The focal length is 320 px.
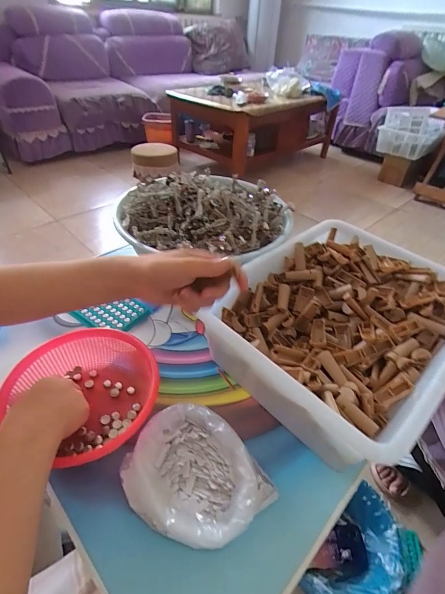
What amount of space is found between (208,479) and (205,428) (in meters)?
0.054

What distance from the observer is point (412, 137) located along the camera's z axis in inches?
78.91

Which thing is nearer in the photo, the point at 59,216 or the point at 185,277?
the point at 185,277

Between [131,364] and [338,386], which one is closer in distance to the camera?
[338,386]

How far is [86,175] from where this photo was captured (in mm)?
2027

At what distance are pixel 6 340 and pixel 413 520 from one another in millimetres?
957

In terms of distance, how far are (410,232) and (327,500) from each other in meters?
1.873

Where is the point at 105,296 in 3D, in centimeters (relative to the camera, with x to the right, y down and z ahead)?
(-13.0, 0.0, 35.2)

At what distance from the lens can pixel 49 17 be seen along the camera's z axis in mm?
1812

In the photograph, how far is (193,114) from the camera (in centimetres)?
201.8

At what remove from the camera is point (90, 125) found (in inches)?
82.14

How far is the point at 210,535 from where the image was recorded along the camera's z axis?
0.298m

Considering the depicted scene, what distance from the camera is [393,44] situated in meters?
2.082

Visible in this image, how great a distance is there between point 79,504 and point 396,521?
2.289ft

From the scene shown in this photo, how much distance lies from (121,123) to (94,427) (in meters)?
2.267

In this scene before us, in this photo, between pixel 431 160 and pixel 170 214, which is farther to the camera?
pixel 431 160

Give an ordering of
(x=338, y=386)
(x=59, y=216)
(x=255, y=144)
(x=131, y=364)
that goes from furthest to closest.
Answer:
(x=255, y=144)
(x=59, y=216)
(x=131, y=364)
(x=338, y=386)

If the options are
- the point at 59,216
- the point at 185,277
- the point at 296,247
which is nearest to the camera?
the point at 185,277

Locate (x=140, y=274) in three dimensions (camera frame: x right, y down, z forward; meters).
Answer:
(-0.084, -0.023, 0.324)

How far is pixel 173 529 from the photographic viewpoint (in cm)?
30.2

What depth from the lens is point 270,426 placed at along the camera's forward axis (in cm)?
41.2

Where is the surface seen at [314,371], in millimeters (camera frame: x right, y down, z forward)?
(117, 94, 401)

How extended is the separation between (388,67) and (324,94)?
0.482m
